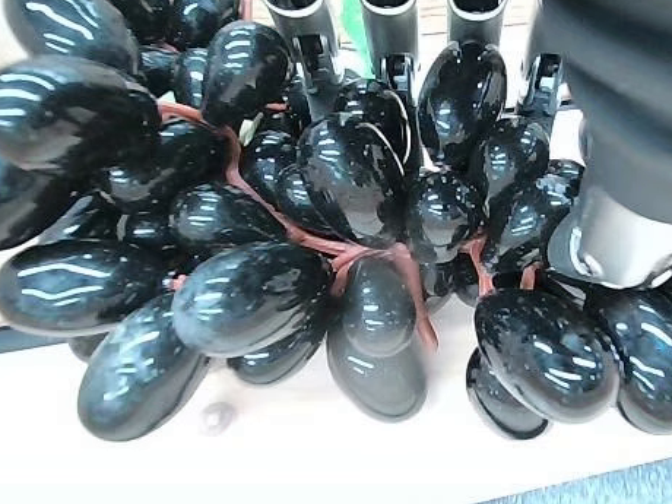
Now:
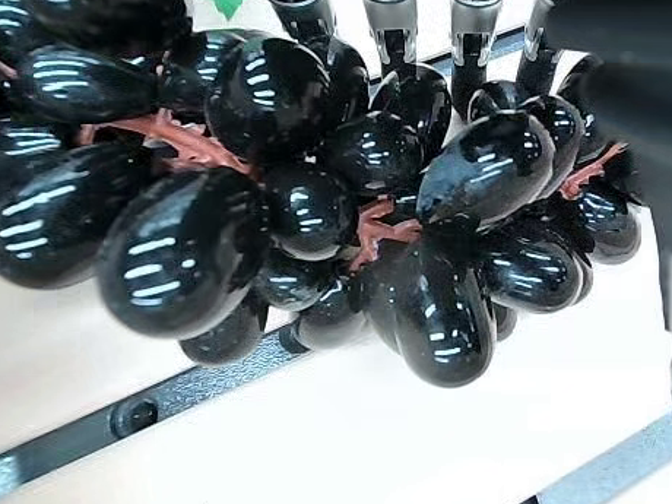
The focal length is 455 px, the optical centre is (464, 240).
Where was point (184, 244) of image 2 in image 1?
moved
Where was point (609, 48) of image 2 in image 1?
on the gripper
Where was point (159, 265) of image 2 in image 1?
moved
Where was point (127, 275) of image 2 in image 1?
moved
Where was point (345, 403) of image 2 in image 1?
out of view
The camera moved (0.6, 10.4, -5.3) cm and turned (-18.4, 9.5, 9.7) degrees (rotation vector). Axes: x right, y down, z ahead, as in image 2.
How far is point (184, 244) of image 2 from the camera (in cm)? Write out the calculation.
Same point in image 1: it moved, so can't triangulate
Depth by eye ≈ 8.9 cm
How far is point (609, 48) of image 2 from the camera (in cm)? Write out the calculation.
Same point in image 1: it moves with the camera, so can't triangulate
Depth by eye ≈ 5.7 cm
